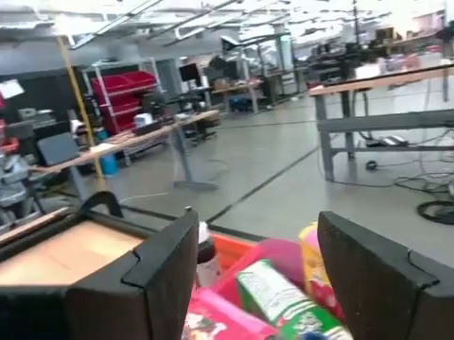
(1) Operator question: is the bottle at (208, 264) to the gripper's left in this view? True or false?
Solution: true
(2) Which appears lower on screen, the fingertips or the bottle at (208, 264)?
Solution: the bottle at (208, 264)
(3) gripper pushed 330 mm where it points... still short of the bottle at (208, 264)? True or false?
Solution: false
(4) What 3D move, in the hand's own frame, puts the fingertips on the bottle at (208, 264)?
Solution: left by 32 mm; down by 159 mm; forward by 184 mm
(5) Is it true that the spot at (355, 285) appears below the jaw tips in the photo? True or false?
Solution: true
